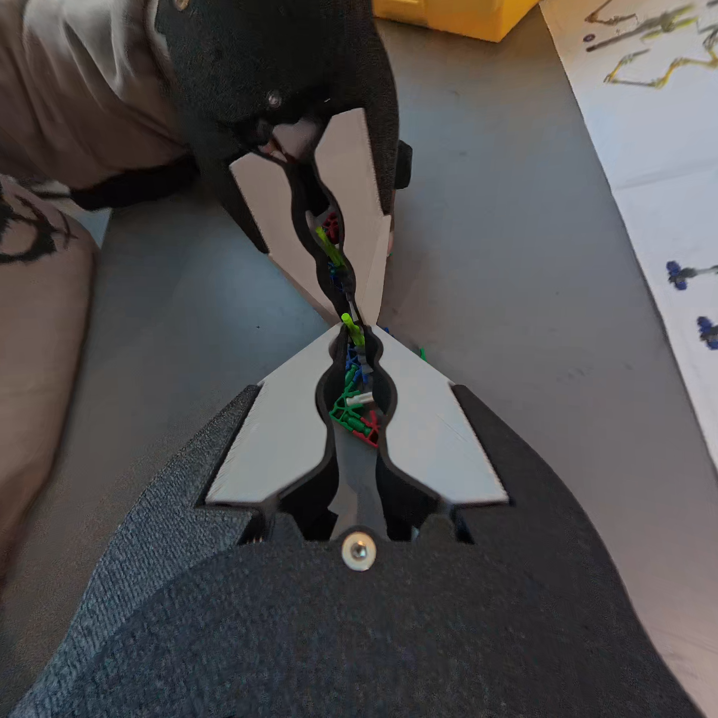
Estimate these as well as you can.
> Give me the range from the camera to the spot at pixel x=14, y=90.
9.0 inches, roughly.
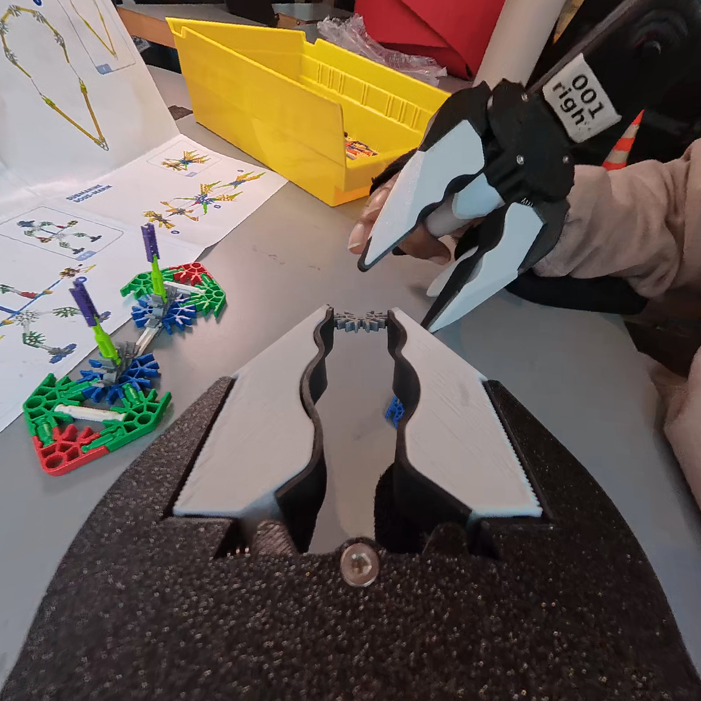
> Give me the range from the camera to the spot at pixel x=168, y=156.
15.6 inches, roughly.
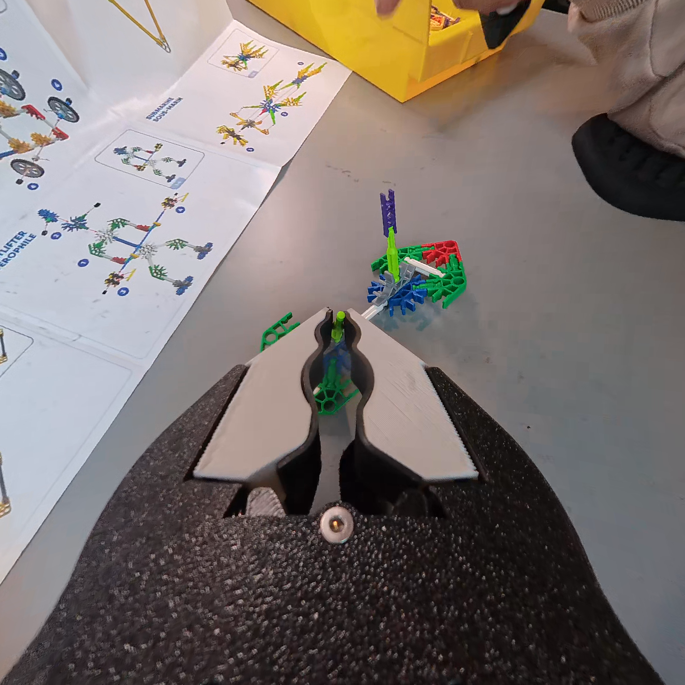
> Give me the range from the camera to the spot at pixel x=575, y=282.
8.7 inches, roughly.
